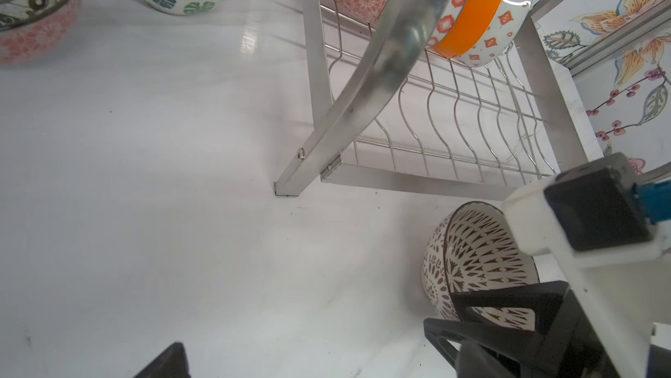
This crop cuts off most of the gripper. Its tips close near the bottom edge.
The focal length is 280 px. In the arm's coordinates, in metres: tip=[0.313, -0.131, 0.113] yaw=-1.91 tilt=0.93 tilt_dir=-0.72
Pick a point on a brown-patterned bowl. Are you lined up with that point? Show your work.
Brown-patterned bowl: pixel (474, 257)
Where the gripper would land if lowered straight down: (254, 339)
Error right in the image ≈ 0.185 m
Error up in the image ≈ 0.060 m
Image right, in the arm's axes = (cos(yaw), sin(yaw)) = (cos(-1.91), sin(-1.91)) = (-0.333, -0.943)
Image up, in the arm's axes = (-sin(yaw), cos(yaw)) = (0.943, -0.333)
Move = error right * image right + error up * image up = 0.185 * (-0.333, -0.943) + 0.060 * (0.943, -0.333) = (-0.005, -0.194) m
Target = tip + move = (0.313, -0.131) + (-0.005, -0.194) = (0.308, -0.325) m
Length of the move = sqrt((-0.005)^2 + (-0.194)^2) = 0.194 m
Lined up (within 0.02 m)? 0.194 >= 0.02, so no
